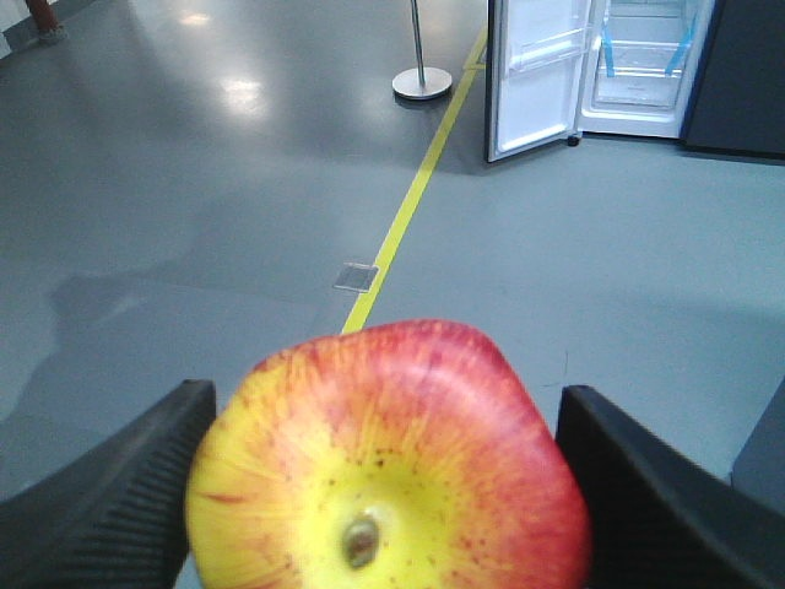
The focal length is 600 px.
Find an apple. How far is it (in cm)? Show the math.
Pixel: (377, 457)
Endpoints: (196, 454), (561, 454)
Apparent size = 561 - 196 = 365 px
Physical size ≈ 6.1 cm
Depth = focal length · physical size / apparent size = 600 · 6.1 / 365 = 10.0 cm
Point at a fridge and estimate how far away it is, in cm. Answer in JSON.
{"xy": [573, 66], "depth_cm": 205.9}
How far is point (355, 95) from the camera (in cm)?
277.9
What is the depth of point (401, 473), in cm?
9.8
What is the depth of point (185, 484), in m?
0.099
